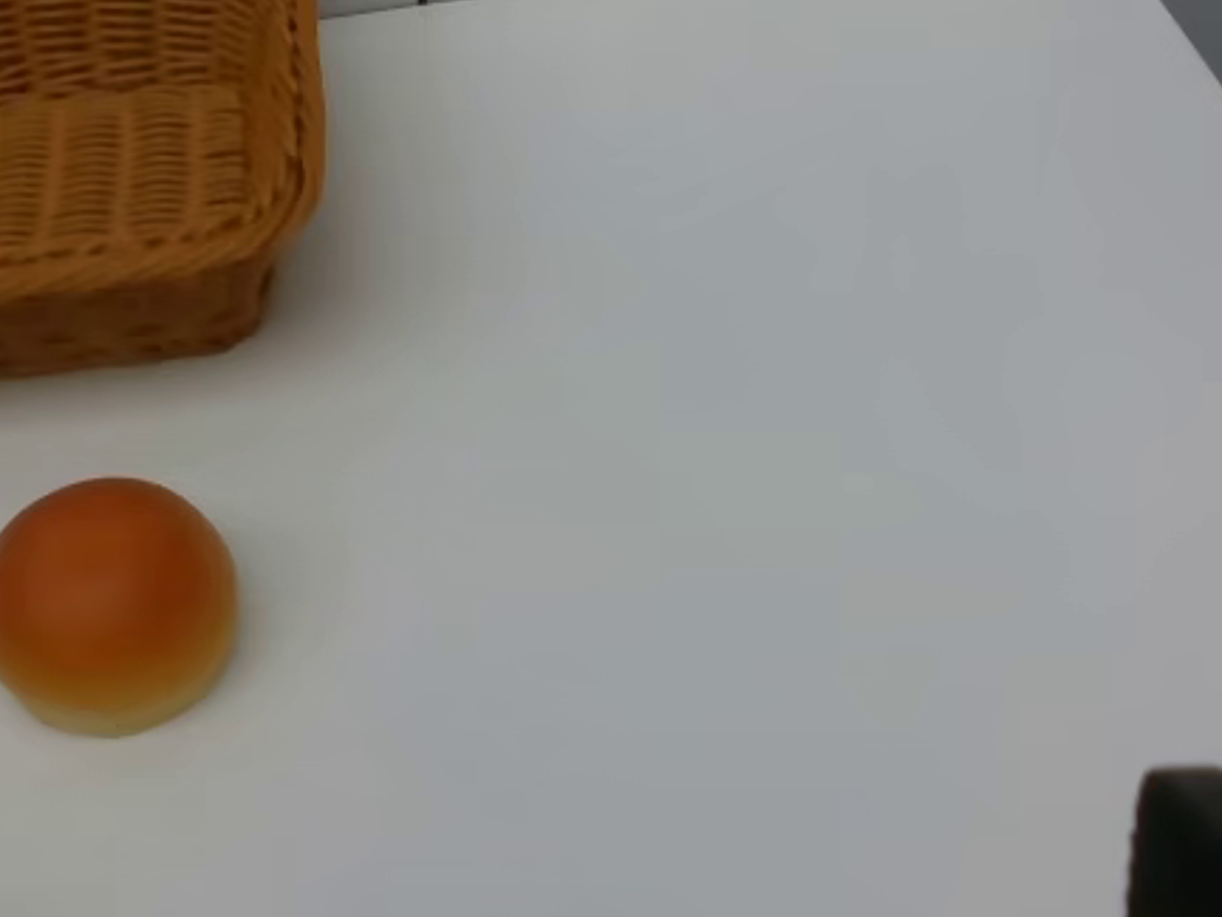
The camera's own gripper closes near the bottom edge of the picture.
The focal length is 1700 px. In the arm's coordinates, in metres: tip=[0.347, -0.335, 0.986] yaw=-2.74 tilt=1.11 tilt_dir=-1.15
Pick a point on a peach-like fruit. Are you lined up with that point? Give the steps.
Peach-like fruit: pixel (106, 604)
Going straight down, the gripper lands: below the picture
Error right in the picture ≈ -0.106 m
Error up in the picture ≈ 0.192 m
Picture right, in the arm's axes = (cos(yaw), sin(yaw)) = (cos(-2.74), sin(-2.74)) = (-0.920, -0.391)
Picture up, in the arm's axes = (-sin(yaw), cos(yaw)) = (0.391, -0.920)
Move = error right × picture right + error up × picture up = -0.106 × (-0.920, -0.391) + 0.192 × (0.391, -0.920) = (0.173, -0.135) m
New position = tip + move = (0.347, -0.335) + (0.173, -0.135) = (0.520, -0.470) m
Length of the move = √(0.173² + (-0.135)²) = 0.219 m
Lined up (within 0.02 m)? 0.219 ≥ 0.02, so no
